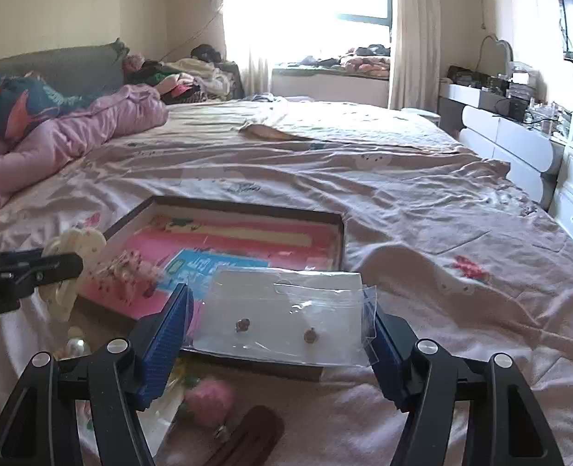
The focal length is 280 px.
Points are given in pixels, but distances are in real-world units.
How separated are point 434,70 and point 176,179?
2.751 m

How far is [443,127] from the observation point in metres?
2.284

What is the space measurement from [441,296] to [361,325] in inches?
9.61

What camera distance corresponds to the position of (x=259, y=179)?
1.822 ft

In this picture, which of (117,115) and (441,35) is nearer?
(117,115)

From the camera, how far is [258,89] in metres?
2.543

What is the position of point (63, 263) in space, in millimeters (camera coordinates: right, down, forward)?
(-146, 23, 144)

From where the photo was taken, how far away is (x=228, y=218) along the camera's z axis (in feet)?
1.346

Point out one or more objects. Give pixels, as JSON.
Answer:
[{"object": "clear earring bag", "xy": [282, 316]}]

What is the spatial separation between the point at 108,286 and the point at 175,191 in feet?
0.947

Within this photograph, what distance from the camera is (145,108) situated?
1073 millimetres

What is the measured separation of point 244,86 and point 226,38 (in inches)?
22.15

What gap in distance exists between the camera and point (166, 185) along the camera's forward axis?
1.781ft

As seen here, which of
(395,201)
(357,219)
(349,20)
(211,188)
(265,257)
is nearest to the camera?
(265,257)

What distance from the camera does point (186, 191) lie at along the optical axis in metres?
0.514

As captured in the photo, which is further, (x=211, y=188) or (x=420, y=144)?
(x=420, y=144)

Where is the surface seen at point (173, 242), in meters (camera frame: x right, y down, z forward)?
(-0.157, 0.014, 0.375)

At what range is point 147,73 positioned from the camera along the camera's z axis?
5.889 feet
